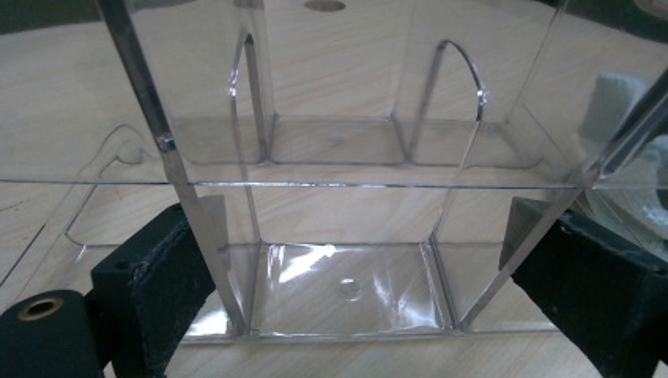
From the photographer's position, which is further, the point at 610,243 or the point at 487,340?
the point at 487,340

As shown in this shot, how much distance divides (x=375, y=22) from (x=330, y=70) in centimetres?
12.9

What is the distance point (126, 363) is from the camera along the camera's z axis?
0.202ft

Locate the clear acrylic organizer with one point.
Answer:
(339, 181)

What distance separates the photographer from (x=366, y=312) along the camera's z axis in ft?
0.450

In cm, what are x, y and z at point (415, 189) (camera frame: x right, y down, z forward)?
(4.5, 0.0, 18.9)

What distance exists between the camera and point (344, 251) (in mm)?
158

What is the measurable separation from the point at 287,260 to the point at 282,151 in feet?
0.255

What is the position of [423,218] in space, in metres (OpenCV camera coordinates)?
(0.045, 0.015, 0.175)

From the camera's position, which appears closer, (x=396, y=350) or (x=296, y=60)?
(x=396, y=350)

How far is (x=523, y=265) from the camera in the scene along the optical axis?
8.7 cm

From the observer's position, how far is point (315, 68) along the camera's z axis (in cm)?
29.0

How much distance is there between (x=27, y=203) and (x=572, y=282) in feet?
0.744

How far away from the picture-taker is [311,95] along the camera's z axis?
258mm

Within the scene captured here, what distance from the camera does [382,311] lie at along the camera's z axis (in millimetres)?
138

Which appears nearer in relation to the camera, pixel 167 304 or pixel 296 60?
pixel 167 304

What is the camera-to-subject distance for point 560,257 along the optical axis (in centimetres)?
7.6

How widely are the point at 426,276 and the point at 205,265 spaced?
0.100 meters
